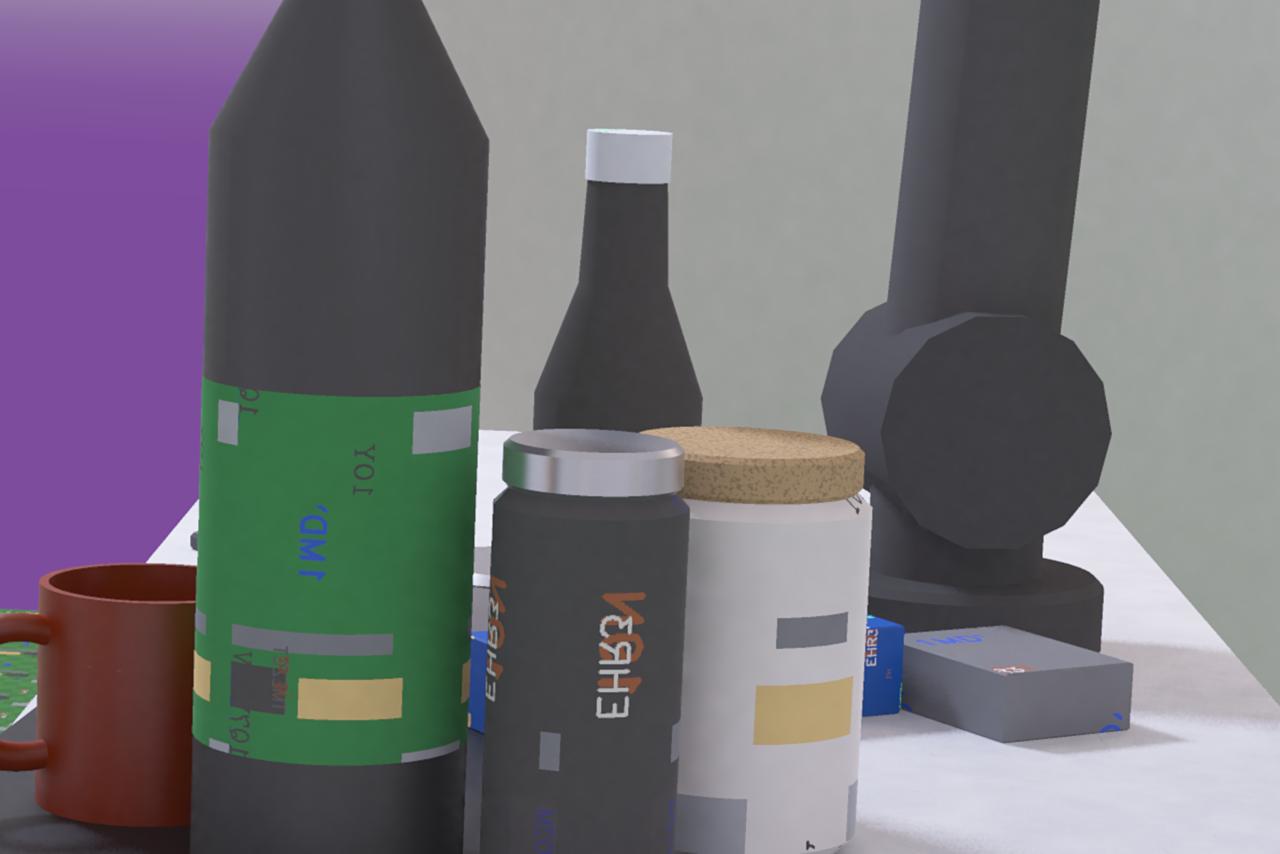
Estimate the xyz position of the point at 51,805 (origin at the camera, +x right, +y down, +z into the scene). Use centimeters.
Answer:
(-19.7, 12.6, 115.7)

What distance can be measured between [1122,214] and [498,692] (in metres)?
4.014

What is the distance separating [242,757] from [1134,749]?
404 mm

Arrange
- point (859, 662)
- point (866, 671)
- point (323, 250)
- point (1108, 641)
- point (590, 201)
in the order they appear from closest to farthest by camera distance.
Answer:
point (323, 250) → point (859, 662) → point (590, 201) → point (866, 671) → point (1108, 641)

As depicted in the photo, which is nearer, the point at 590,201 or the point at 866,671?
the point at 590,201

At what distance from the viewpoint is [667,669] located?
1.069 m

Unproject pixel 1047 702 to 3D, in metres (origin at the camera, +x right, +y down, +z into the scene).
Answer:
(0.158, 0.107, 1.339)

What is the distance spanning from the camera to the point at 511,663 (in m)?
1.065

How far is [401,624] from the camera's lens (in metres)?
1.071

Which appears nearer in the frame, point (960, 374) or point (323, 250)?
point (323, 250)

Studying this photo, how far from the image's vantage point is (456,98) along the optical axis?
3.518 ft

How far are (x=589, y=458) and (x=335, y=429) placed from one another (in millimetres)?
78

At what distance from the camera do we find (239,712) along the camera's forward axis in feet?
3.531

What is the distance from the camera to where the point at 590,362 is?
1.204m

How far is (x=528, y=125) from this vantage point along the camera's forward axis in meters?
6.087

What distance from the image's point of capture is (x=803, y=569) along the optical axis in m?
1.109

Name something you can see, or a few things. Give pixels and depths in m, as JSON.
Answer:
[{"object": "box", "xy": [1014, 684], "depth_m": 1.329}]

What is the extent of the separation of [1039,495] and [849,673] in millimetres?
346
